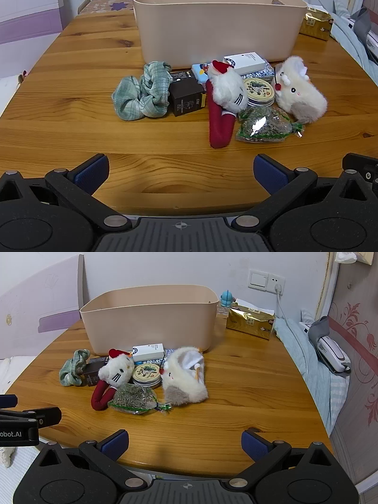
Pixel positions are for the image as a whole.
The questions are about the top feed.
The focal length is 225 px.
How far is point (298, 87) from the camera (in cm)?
27.3
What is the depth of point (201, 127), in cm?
27.7
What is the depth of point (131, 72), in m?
0.359
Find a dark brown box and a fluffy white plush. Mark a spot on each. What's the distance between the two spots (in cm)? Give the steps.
Dark brown box: at (187, 99), depth ~ 27.8 cm
Fluffy white plush: at (300, 89), depth ~ 27.1 cm
Difference in the image plane ~ 15.2 cm
Depth difference = 27.8 - 27.1 = 0.7 cm
Distance = sqrt(difference in the image plane**2 + depth difference**2) = sqrt(15.2**2 + 0.7**2) = 15.2 cm
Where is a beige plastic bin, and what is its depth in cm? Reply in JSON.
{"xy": [218, 23], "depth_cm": 29.7}
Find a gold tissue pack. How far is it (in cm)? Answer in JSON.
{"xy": [316, 24], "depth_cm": 45.8}
